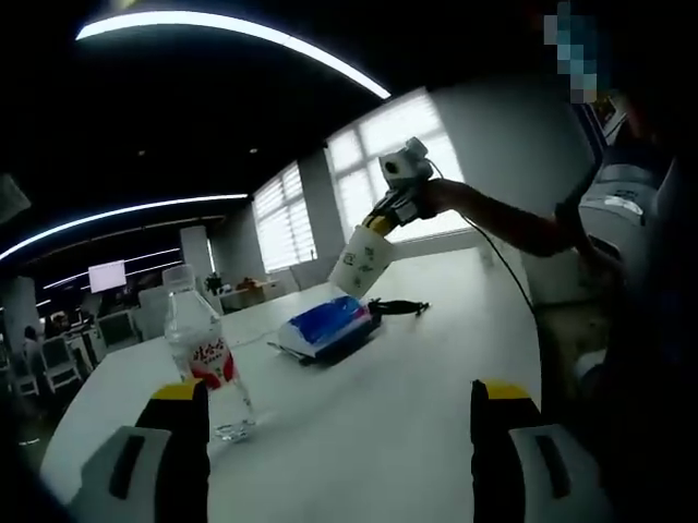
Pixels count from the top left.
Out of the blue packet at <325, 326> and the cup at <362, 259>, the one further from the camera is the blue packet.
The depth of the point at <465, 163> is 2.01 metres.
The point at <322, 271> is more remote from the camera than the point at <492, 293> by 1.41 metres.
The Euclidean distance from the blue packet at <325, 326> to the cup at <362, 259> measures 0.13 metres.
